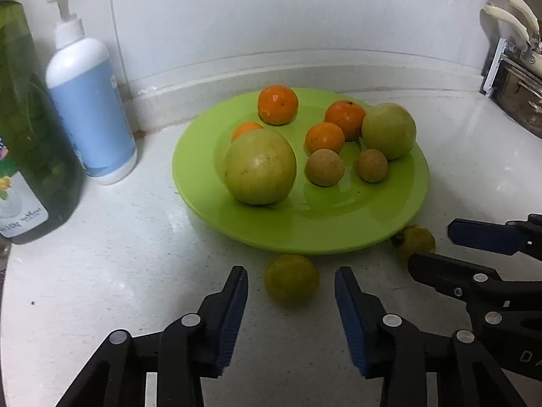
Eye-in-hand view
Please give distance of the counter at pixel 129,300 from the green plate at pixel 211,192. Measure in m. Digits only. Answer: 0.092
For a two-finger grasp, how wide is the small yellow-green fruit at pixel 292,277? Measure in m. Digits only. Answer: 0.029
From the camera, how far is the small yellow-green fruit at pixel 292,277? Measure in m. Digits only. Answer: 0.125
From where this photo was taken, how far away is the counter at pixel 129,300? Measure in m. Digits only. Answer: 0.130
